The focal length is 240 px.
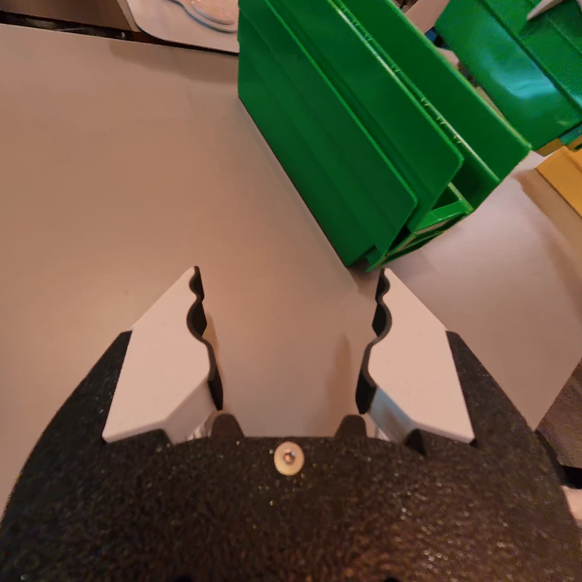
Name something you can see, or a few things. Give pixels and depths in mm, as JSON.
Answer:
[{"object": "beige table", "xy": [126, 157], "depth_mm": 221}]

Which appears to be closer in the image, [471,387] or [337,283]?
[471,387]

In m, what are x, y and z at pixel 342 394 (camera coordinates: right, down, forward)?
(0.042, 0.084, 0.197)

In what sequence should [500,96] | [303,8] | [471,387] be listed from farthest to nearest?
1. [500,96]
2. [303,8]
3. [471,387]

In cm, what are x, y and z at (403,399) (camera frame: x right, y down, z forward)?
(3.0, 2.9, 6.5)

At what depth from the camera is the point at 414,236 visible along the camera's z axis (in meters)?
0.188

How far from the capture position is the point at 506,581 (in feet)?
0.120

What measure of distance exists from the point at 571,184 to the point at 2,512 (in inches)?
36.27

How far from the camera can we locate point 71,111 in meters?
0.221

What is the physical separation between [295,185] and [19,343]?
26.1 centimetres

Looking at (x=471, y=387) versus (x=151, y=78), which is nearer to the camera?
(x=471, y=387)

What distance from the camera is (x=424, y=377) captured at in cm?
7.1

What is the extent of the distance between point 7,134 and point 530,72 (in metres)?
0.575

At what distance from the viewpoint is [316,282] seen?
9.21 inches

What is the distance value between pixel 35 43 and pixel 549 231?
0.764 metres

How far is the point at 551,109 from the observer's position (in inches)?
12.24

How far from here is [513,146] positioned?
0.184 meters

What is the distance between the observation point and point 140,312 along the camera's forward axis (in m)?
0.174
